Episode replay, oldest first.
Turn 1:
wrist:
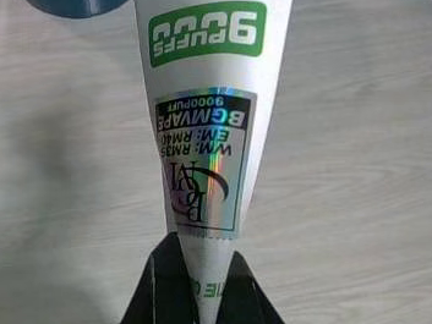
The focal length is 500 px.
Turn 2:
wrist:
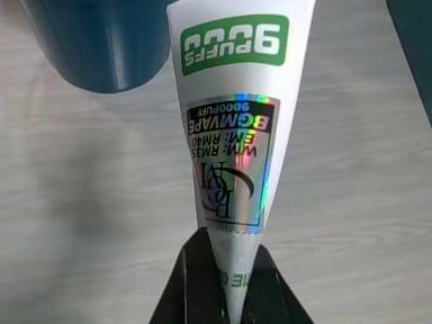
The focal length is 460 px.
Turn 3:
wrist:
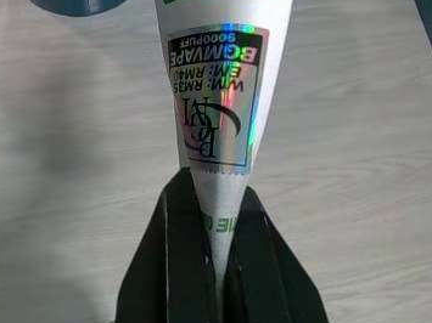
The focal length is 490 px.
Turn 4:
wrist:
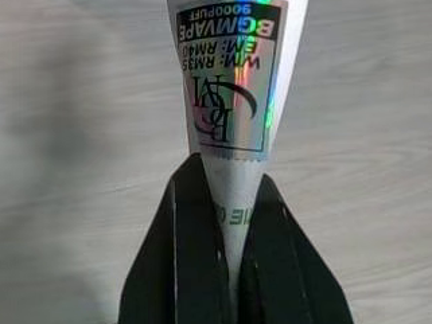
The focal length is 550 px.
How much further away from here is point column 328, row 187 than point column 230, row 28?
66.6 centimetres
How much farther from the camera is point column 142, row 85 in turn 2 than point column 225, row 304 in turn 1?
73.6 centimetres
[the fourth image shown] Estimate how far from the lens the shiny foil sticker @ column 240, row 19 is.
7.0 centimetres
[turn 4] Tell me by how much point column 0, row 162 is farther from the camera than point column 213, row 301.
62.9 centimetres
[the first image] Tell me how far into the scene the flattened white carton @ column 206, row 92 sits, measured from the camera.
7.1 centimetres
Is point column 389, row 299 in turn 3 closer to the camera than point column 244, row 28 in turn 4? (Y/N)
N
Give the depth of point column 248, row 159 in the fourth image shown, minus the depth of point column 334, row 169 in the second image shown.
-73.3 centimetres
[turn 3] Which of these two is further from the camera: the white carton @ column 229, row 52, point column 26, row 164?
Point column 26, row 164
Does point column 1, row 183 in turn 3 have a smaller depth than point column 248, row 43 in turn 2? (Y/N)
N
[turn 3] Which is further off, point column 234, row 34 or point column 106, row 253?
Point column 106, row 253
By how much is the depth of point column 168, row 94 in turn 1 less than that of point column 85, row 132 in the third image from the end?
69.2 centimetres
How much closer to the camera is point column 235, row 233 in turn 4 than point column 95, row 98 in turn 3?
65.3 centimetres
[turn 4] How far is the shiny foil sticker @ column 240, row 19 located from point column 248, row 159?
1.9 centimetres
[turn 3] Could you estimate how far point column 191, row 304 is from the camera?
6.8 centimetres
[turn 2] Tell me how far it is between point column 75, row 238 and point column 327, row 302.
40.8 centimetres
